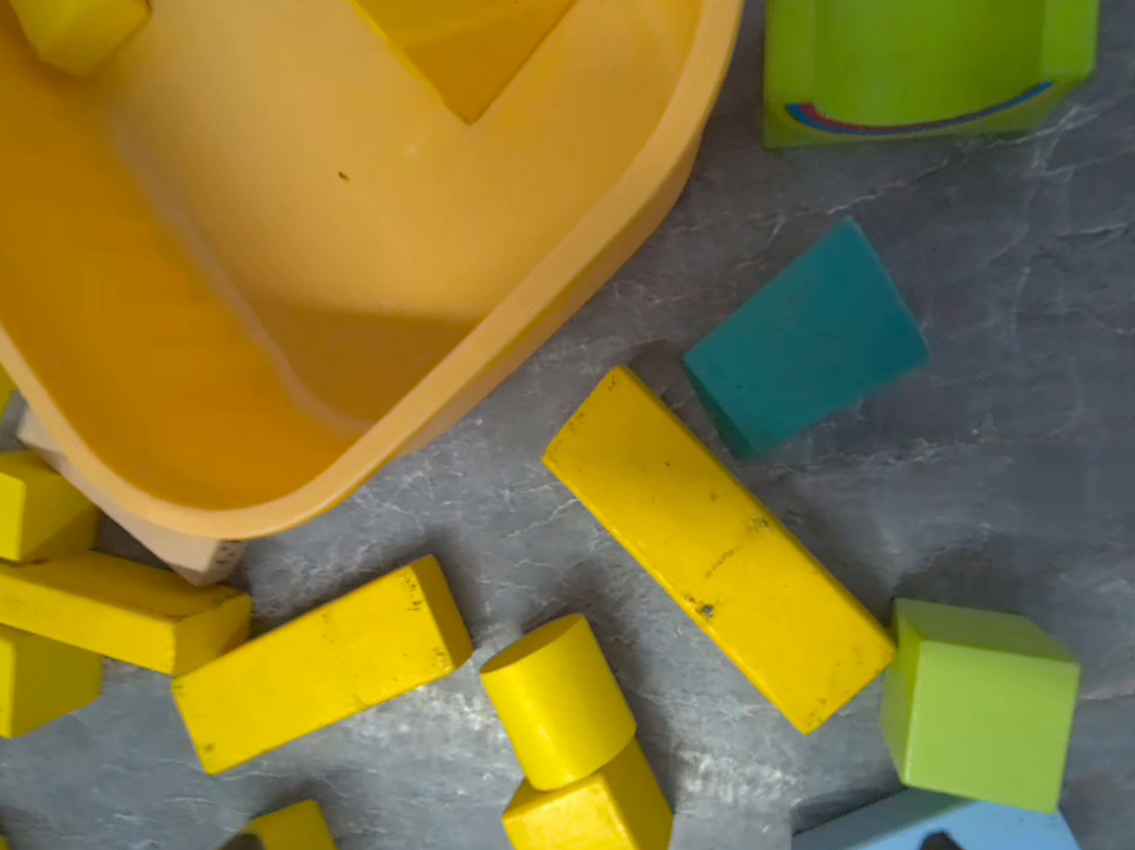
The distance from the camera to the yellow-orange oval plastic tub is 7.8 inches.
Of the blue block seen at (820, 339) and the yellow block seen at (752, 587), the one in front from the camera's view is the blue block.
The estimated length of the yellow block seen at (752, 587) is 3.5 inches.
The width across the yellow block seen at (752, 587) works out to 1.2 inches.
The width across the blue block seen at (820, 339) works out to 1.1 inches.
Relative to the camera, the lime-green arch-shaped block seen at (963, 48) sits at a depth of 5.6 inches.
